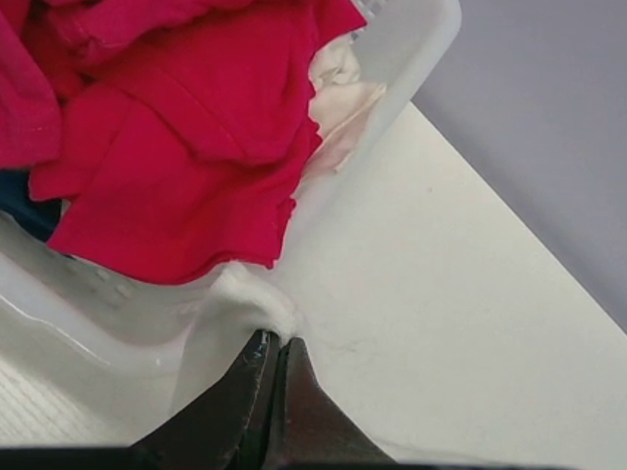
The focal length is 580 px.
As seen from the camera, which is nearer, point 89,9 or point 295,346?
point 295,346

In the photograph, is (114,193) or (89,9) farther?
(114,193)

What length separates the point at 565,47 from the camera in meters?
0.41

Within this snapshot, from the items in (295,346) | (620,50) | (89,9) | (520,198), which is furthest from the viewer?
(520,198)

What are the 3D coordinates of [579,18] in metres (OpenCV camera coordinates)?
(0.174, -0.141, 0.394)

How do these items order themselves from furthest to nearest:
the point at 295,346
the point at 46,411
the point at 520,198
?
the point at 520,198
the point at 46,411
the point at 295,346

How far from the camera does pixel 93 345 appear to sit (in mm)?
236

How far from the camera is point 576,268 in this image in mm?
529

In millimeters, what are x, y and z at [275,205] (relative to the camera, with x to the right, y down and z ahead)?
(-18, -14, 277)

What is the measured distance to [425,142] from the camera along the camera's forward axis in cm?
50.5

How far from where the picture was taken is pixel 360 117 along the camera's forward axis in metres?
0.35

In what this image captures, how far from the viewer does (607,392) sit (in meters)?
0.50

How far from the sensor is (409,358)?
16.67 inches

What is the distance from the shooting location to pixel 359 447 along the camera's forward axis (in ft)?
0.25

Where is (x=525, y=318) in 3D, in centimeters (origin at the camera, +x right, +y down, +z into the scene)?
(17.8, 7.1, 48.6)

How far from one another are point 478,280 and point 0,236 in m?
0.35

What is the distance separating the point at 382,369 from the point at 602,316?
24.4cm

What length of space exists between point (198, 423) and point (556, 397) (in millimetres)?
456

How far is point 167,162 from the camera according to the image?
10.64 inches

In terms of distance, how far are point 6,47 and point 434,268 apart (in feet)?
1.10

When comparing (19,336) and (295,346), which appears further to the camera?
(19,336)

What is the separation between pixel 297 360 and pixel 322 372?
0.28 m
